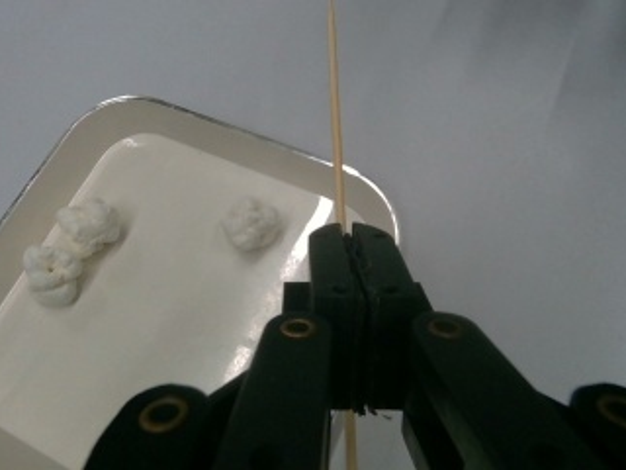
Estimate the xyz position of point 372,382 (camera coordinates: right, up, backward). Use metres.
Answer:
(0.011, -0.028, -0.080)

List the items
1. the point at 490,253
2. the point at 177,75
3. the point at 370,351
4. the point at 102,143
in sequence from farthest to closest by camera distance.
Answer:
the point at 177,75
the point at 102,143
the point at 490,253
the point at 370,351

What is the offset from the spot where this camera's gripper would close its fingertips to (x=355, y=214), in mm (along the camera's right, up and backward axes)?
(10, 16, -63)

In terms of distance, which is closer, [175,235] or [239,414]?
[239,414]

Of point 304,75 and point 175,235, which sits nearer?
point 175,235

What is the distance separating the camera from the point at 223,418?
0.063 metres

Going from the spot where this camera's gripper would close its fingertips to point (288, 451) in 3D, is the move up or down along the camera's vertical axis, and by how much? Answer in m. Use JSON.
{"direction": "down", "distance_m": 0.017}

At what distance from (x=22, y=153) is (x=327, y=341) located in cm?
20.2

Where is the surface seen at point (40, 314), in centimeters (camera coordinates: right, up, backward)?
(-11.2, -3.2, -17.0)

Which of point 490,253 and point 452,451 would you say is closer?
point 452,451

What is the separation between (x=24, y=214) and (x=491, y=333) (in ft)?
0.631

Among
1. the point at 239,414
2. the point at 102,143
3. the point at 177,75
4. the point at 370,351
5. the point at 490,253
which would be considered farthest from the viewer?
the point at 177,75

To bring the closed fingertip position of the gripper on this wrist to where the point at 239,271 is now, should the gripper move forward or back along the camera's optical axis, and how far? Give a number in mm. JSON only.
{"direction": "forward", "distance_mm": 59}

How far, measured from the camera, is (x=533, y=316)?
6.38 inches

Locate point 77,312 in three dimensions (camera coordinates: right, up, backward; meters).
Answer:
(-0.096, -0.031, -0.170)

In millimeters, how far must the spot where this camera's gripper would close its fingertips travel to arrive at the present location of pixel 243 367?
71

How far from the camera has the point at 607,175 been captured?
0.180 meters

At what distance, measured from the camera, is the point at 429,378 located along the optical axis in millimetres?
65

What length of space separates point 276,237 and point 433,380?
11.9cm

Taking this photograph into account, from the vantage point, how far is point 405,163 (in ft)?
0.616

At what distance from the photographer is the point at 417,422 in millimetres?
74

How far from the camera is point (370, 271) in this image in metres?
0.087

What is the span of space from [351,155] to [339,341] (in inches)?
4.89

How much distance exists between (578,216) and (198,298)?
0.157m

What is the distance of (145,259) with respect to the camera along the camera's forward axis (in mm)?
176

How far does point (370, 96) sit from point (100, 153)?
128 mm

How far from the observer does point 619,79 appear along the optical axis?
0.195 m
